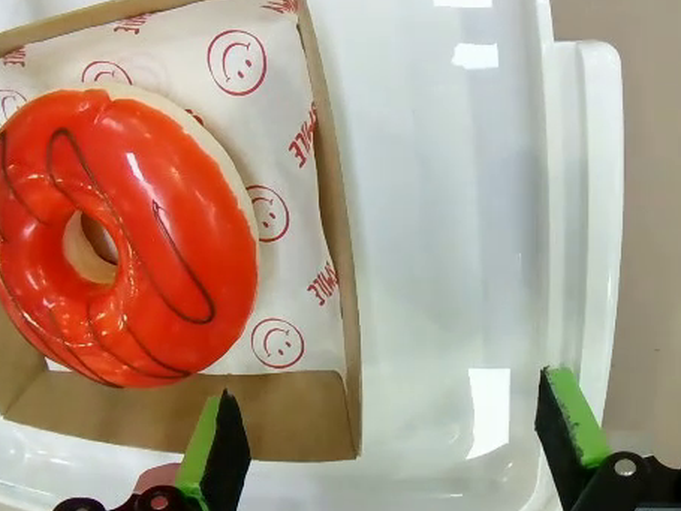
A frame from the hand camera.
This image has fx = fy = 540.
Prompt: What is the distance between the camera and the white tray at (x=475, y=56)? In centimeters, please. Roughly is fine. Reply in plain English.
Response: 13 cm.

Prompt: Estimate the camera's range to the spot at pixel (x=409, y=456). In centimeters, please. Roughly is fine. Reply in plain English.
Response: 18 cm or so.

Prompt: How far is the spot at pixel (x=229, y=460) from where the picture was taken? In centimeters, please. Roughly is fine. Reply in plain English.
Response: It's 13 cm away.

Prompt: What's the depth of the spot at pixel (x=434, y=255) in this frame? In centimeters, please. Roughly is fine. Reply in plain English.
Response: 15 cm from the camera.

